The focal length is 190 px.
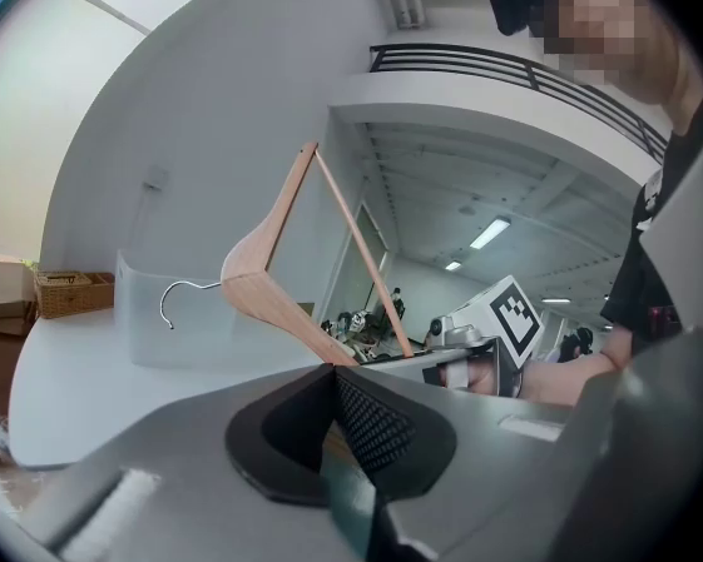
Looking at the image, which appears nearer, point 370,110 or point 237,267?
point 237,267

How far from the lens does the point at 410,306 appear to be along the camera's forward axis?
517.3 cm

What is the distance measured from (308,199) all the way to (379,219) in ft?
7.645

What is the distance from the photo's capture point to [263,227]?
0.179m

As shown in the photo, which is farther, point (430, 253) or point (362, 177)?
point (430, 253)

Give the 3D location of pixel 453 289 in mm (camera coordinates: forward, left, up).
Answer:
(4992, -2821, -250)

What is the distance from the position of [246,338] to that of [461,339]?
750mm

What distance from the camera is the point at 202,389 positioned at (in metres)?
0.340

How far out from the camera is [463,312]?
0.170m

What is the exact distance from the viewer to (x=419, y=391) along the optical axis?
0.252ft

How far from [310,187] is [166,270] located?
47.79 inches

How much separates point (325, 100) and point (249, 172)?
1.004 m

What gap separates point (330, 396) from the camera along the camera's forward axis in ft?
0.338

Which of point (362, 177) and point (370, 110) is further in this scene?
point (362, 177)

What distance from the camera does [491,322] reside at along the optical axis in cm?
13.8

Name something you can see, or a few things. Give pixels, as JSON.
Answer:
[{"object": "hanger", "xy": [265, 257]}, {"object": "metal hook", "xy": [183, 283]}, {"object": "container", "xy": [144, 327]}]

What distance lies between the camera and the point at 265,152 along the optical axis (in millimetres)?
928

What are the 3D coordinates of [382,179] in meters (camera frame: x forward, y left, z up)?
(2.653, -0.496, 1.533)
